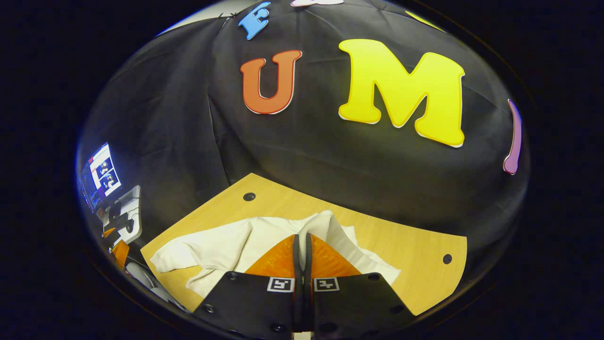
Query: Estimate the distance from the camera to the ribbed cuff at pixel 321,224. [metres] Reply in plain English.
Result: Depth: 0.153 m.
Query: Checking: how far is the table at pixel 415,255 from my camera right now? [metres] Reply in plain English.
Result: Maybe 0.316 m.
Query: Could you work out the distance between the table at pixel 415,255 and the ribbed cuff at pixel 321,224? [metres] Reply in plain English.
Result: It's about 0.452 m.
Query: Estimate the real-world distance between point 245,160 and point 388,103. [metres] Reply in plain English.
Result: I get 0.726 m.
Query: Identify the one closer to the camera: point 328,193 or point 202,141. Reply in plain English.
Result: point 328,193
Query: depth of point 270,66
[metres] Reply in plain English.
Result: Its depth is about 0.431 m.
